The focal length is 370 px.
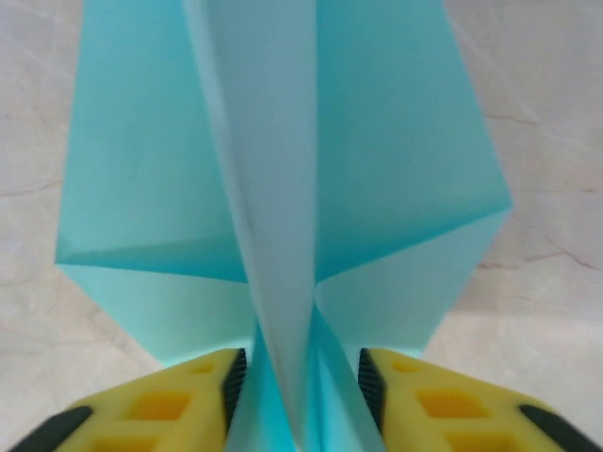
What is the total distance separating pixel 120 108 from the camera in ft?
0.31

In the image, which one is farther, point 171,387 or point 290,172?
point 290,172

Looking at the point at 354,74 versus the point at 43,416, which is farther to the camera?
the point at 43,416

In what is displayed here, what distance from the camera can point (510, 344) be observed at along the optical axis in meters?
0.11

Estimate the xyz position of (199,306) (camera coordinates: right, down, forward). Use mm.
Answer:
(-27, 22, 102)

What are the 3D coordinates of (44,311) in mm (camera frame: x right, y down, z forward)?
(-81, 27, 118)

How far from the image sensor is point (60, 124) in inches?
3.93

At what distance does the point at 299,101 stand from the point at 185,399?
69 mm

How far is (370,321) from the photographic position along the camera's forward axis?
10.6cm

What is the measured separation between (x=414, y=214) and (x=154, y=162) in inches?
2.73

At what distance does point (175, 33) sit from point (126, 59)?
0.01 metres

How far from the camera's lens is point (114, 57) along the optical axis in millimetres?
92

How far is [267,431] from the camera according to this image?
7.5cm

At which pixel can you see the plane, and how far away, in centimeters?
(282,187), 9.4 centimeters

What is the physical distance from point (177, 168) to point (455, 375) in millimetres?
80

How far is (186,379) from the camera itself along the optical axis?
0.07 meters

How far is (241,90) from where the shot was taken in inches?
3.51

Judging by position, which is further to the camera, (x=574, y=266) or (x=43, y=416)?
(x=43, y=416)
